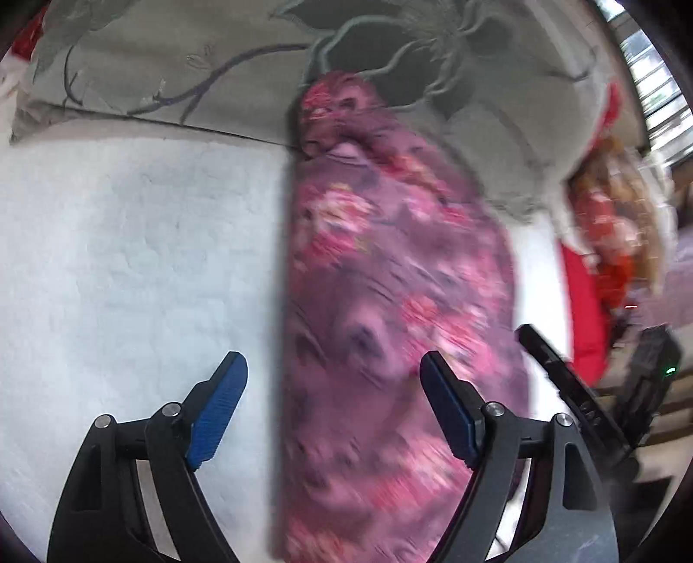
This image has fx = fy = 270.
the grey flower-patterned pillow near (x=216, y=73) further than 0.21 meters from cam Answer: No
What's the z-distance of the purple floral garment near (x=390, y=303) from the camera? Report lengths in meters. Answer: 0.119 meters
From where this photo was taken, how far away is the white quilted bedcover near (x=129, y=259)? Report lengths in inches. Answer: 4.1 inches
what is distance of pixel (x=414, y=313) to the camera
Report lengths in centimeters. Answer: 12.3 centimeters
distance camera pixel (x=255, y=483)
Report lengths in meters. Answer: 0.102 meters
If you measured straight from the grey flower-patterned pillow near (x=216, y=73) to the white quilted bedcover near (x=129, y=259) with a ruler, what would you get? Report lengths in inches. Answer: 4.7 inches
